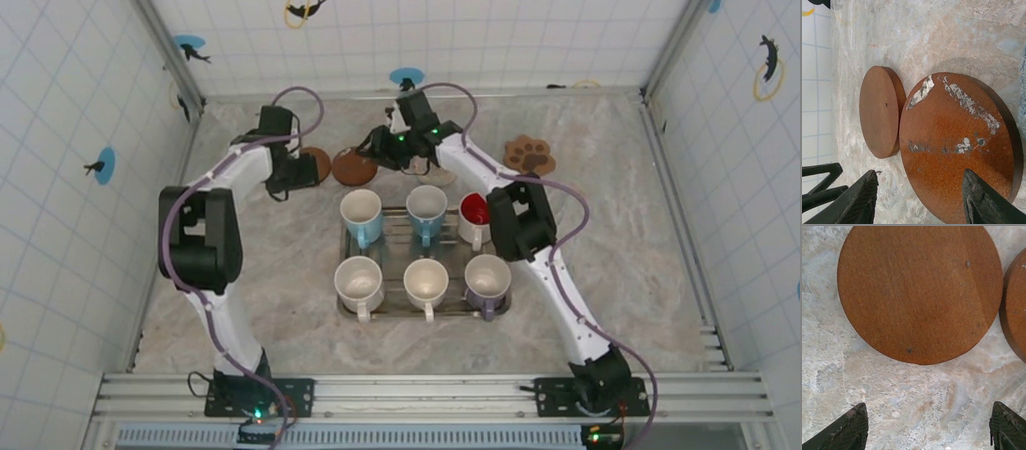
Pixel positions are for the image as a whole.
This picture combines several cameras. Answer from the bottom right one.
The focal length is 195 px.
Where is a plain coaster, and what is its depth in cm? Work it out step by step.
Location: (920, 293)
Opposite edges: (839, 295), (1000, 295)
Size in the image = 1000 - 839 = 161 px
Real size ~ 10.6 cm
Distance from the camera = focal length * real size / size in the image = 195 * 10.6 / 161 = 12.8 cm
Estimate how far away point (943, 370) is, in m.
0.143
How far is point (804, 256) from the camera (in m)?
0.129
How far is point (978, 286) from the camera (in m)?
0.130
